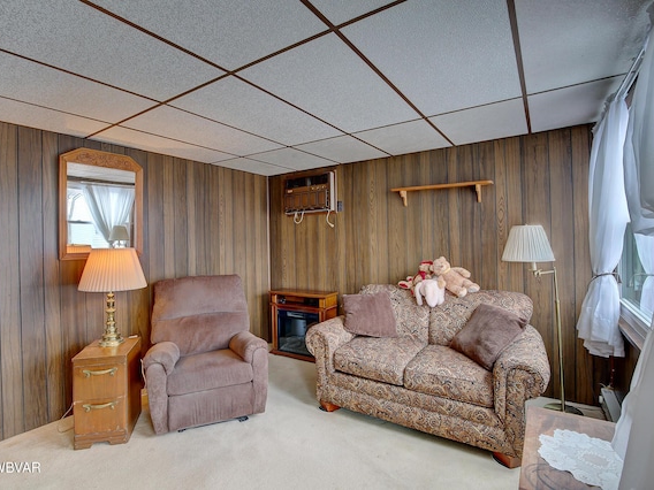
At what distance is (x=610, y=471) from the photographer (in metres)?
1.30

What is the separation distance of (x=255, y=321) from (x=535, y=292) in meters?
3.13

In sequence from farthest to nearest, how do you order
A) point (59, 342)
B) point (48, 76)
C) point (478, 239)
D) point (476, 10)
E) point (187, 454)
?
point (478, 239) > point (59, 342) > point (187, 454) > point (48, 76) > point (476, 10)

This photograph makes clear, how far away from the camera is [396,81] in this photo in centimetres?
192

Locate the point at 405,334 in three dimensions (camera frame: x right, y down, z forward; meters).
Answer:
(0.71, 0.81, 3.09)

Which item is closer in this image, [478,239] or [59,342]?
[59,342]

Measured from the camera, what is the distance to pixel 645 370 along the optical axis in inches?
42.8

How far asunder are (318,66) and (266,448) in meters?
2.39

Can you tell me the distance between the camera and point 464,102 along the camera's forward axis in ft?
7.39

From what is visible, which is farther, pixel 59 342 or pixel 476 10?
pixel 59 342

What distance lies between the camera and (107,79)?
1.78m

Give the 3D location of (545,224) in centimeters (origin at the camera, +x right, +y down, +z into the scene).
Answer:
(185, -17, 296)

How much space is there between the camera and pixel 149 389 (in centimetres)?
235

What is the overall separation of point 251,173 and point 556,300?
3.47 metres

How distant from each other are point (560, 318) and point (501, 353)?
0.98 metres

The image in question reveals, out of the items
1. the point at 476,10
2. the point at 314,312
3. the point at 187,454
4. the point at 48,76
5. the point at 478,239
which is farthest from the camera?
the point at 314,312

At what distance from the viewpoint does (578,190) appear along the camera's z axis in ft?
9.32

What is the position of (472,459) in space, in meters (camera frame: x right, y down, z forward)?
(0.92, 1.36, 2.18)

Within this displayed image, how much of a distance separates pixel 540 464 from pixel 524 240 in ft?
5.40

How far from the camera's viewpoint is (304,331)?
4.09 meters

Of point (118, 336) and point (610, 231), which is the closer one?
point (610, 231)

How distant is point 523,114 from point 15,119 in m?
3.61

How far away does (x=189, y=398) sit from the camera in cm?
244
